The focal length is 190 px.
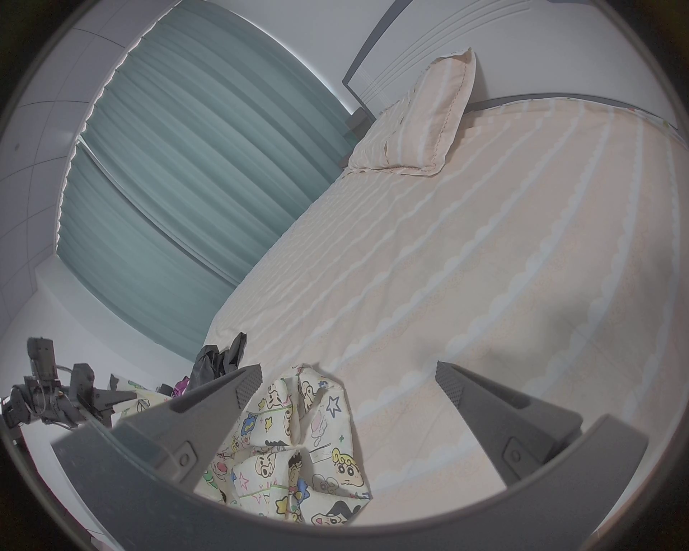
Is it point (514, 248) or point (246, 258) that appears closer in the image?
point (514, 248)

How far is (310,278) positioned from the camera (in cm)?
46.5

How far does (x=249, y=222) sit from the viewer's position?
1.409 meters

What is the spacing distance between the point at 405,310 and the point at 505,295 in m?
0.113

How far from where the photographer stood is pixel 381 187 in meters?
0.499

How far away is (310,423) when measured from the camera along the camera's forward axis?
0.206 m

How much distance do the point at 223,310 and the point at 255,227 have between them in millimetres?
717

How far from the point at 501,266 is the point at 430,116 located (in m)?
0.433

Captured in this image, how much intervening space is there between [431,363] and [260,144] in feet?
5.318

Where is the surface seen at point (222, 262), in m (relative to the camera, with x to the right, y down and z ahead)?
(-1.102, -0.122, 1.497)

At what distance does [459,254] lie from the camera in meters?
0.209

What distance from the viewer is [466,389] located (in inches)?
2.38

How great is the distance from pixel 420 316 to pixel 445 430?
0.393 feet

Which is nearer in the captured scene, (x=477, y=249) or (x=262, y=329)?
(x=477, y=249)

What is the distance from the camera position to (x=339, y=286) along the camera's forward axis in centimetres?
35.1

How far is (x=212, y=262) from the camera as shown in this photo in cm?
146.6

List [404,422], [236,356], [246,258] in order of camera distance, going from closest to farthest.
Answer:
[404,422] → [236,356] → [246,258]

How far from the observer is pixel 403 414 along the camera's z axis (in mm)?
148

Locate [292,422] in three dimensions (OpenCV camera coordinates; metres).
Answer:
(-0.066, 0.187, 0.195)

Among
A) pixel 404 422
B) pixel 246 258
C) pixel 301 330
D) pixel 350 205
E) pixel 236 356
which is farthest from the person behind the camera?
pixel 246 258

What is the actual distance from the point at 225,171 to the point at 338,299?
1.498 meters

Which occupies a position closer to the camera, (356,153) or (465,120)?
(465,120)

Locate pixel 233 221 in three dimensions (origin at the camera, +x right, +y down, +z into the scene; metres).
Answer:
(-0.915, -0.454, 1.371)
